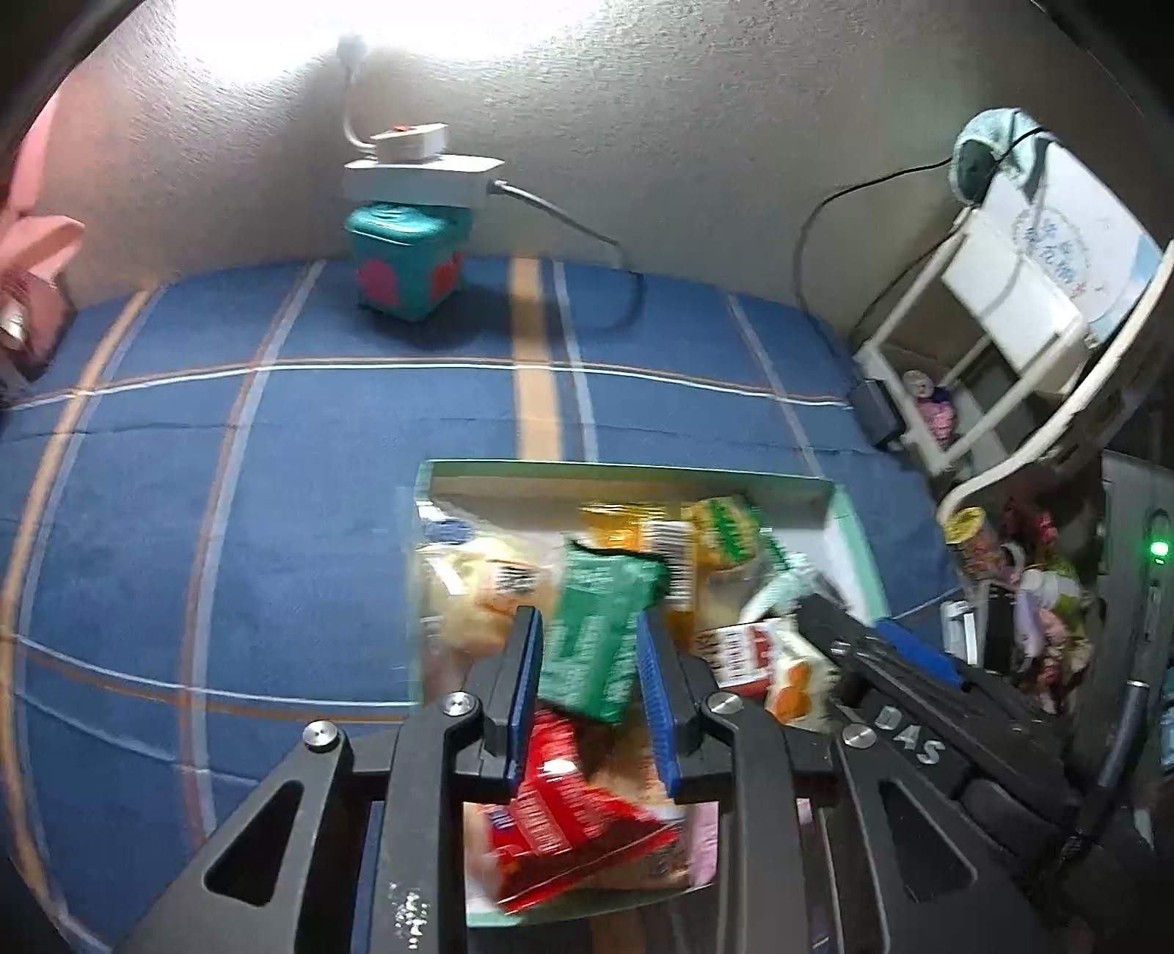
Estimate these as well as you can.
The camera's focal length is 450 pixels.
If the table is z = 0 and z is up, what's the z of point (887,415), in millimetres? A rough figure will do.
34 mm
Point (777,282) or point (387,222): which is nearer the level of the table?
Point (777,282)
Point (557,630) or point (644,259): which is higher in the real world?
Point (557,630)
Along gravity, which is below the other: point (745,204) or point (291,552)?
Point (291,552)
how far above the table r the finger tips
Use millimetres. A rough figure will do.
103 mm
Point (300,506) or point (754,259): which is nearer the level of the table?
Point (300,506)
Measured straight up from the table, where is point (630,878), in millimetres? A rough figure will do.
36 mm
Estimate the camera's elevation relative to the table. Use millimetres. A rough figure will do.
230 mm
